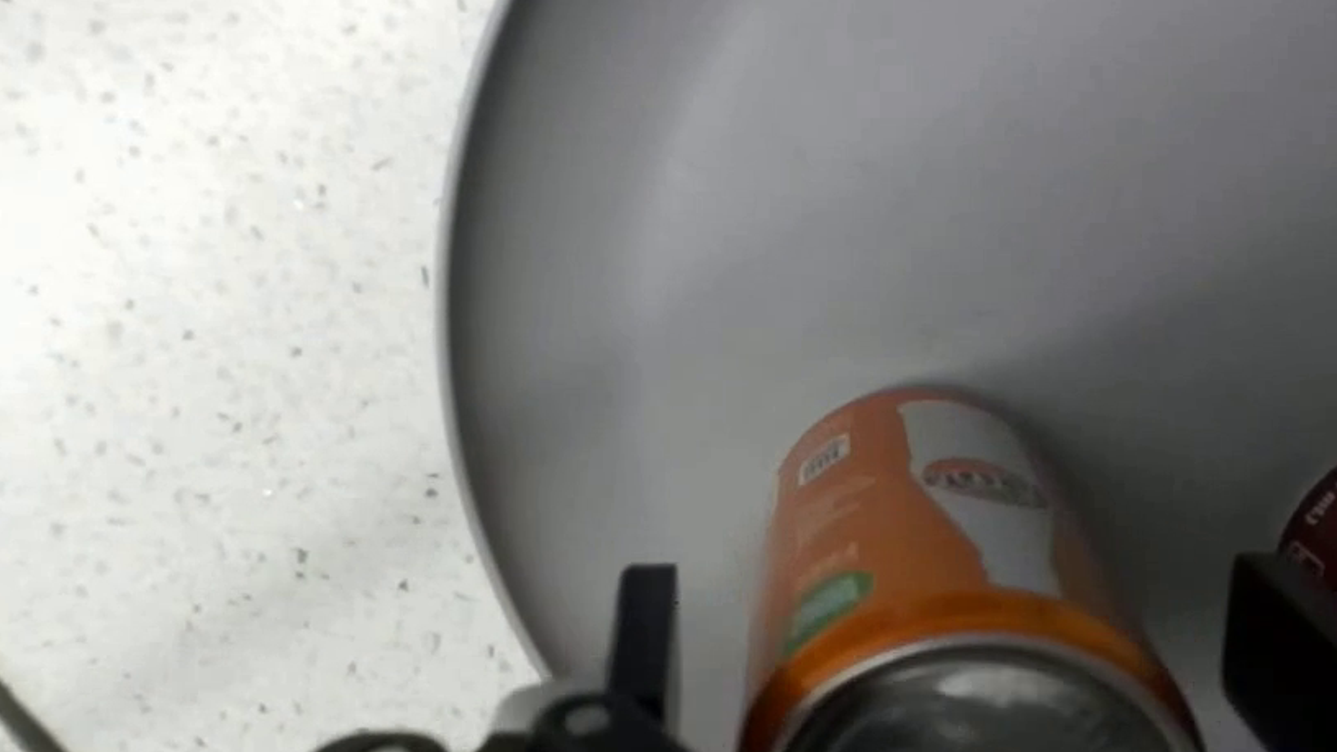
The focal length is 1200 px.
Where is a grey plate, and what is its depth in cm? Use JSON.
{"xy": [1272, 184], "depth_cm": 21.3}
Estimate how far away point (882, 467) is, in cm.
18.1
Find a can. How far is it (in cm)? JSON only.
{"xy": [965, 716], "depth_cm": 13.8}
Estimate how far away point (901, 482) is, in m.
0.173
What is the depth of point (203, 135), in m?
0.221
